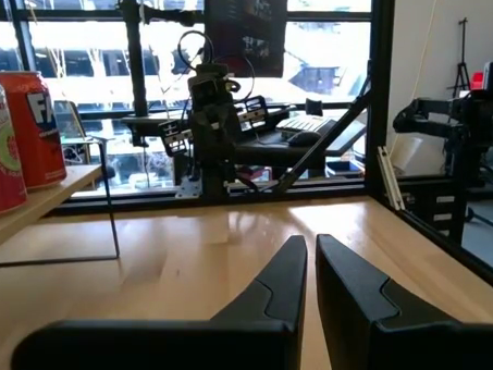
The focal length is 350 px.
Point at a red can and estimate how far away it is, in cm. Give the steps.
Location: (29, 103)
Edge pixels: (18, 72), (50, 184)
Size in pixels = √((50 - 18)² + (184 - 72)²) = 116 px
True size ≈ 11.6 cm
Depth = focal length × true size / size in pixels = 350 × 11.6 / 116 = 35.0 cm
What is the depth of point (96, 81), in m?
2.52
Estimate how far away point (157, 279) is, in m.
0.48
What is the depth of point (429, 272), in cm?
48.1
